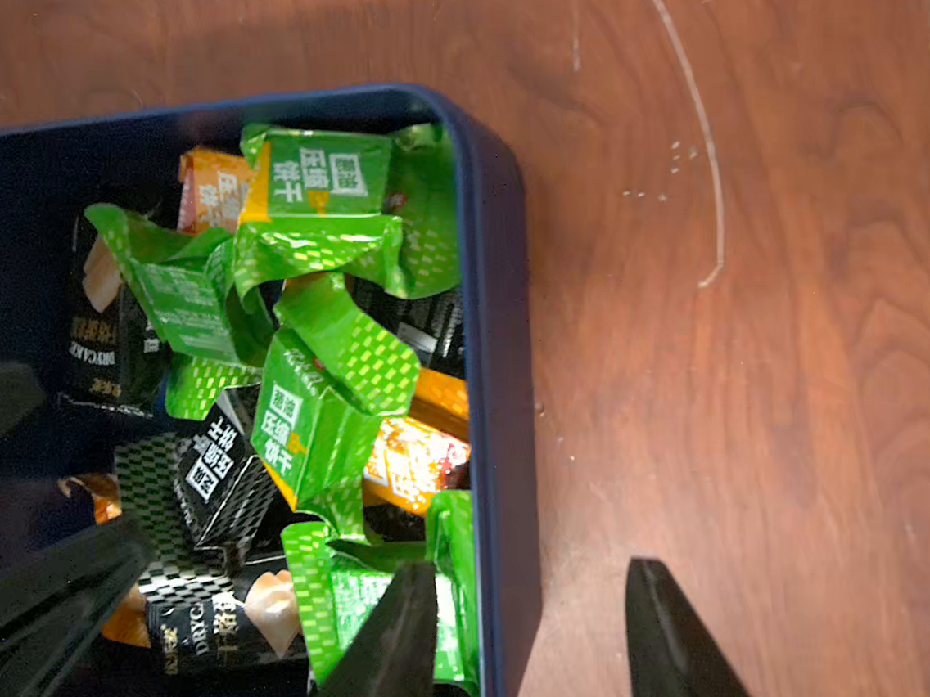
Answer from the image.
If image x increased to the left instead, would the x of the black packet at [422, 321] minus the x of the green packet at [175, 269] be negative or positive? Answer in JSON.
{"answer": "negative"}
If this photo were turned upside down, would the black packet at [422, 321] show up to the left or right of the green packet at [175, 269]? Answer in JSON.
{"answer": "left"}
As a diptych made by cutting this image in two, which panel shows the part of the storage box at [12, 184], left or right? Answer in JSON.
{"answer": "left"}
